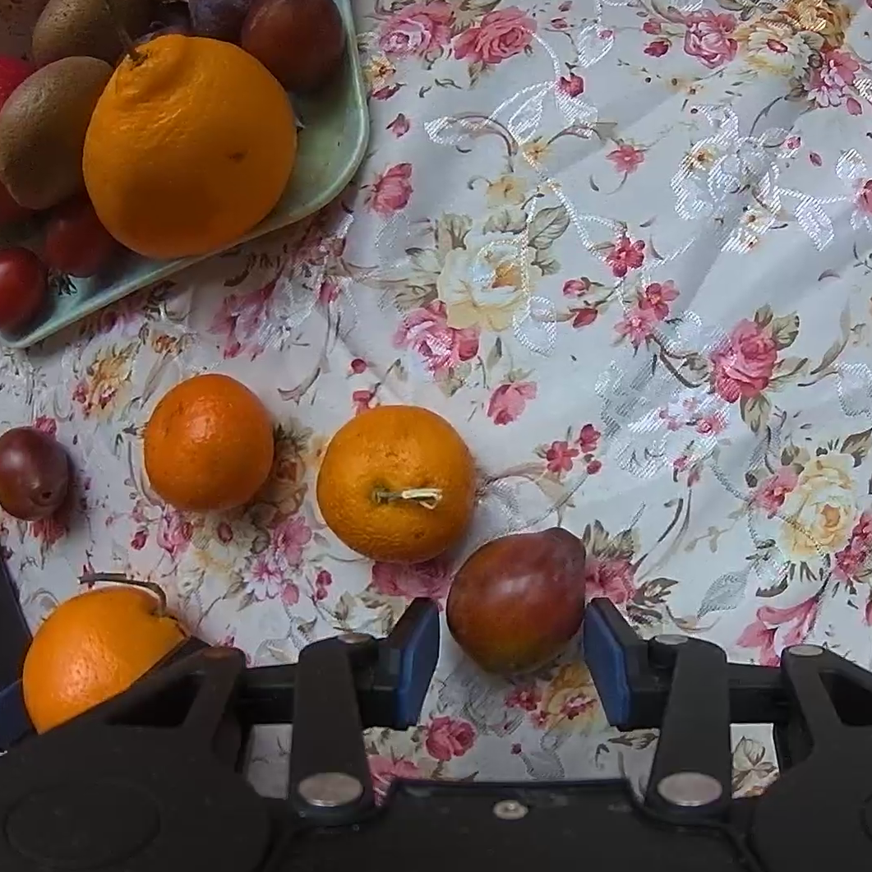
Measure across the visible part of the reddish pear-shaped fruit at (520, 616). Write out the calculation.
Real size ≈ 3.6 cm
Endpoints: (509, 534), (528, 671)
Size in pixels = √((528 - 509)² + (671 - 534)²) = 138 px
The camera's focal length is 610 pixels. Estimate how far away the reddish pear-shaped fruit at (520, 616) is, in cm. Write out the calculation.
Distance = focal length × real size / size in pixels = 610 × 3.6 / 138 = 15.9 cm
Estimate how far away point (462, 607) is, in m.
0.15
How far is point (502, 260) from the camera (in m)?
0.17
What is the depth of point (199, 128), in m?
0.12
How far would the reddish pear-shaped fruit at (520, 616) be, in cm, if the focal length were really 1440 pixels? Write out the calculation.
Distance = focal length × real size / size in pixels = 1440 × 3.6 / 138 = 37.6 cm
